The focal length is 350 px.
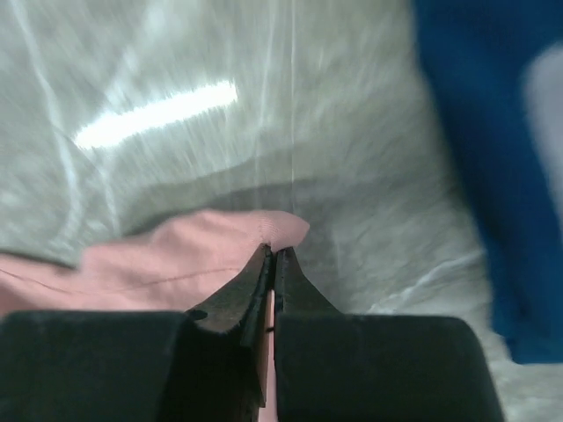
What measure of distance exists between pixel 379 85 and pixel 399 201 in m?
0.055

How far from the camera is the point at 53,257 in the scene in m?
0.200

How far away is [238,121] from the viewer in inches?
6.34

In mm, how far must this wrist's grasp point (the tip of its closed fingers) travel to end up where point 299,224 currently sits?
30

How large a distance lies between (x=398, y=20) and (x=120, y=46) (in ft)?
0.398

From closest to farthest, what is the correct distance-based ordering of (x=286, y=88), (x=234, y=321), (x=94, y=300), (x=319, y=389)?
(x=319, y=389), (x=234, y=321), (x=286, y=88), (x=94, y=300)

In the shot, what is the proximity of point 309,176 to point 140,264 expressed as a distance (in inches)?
4.18

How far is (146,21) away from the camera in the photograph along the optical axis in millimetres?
149

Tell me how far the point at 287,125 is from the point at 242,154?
0.026 m

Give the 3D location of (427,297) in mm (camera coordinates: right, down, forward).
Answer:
(75, 48, 186)

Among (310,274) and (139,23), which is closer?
(139,23)

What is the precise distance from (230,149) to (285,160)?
27 millimetres

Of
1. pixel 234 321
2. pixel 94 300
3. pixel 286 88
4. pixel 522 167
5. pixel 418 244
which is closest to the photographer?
pixel 234 321

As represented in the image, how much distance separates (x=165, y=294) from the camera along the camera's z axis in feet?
0.649

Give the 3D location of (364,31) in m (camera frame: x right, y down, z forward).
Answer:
(0.032, -0.074, 0.143)

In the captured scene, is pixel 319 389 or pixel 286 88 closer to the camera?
pixel 319 389

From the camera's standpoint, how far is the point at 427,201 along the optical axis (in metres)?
0.167

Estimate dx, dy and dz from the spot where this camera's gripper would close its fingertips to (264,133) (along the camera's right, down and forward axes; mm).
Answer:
(-6, -54, 13)

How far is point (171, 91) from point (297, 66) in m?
0.059

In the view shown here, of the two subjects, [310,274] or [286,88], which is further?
[310,274]

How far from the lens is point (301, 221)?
17.6 cm

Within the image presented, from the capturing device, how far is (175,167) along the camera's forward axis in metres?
0.172

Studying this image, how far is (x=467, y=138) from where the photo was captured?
0.136 metres

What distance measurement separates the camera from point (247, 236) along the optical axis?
17.9 centimetres

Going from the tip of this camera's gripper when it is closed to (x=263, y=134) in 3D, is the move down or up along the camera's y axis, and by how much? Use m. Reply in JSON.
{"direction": "up", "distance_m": 0.054}

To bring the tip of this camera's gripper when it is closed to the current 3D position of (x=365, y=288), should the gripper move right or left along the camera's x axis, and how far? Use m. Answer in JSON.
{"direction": "right", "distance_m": 0.047}

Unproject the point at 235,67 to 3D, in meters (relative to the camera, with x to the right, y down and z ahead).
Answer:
(-0.024, -0.063, 0.153)
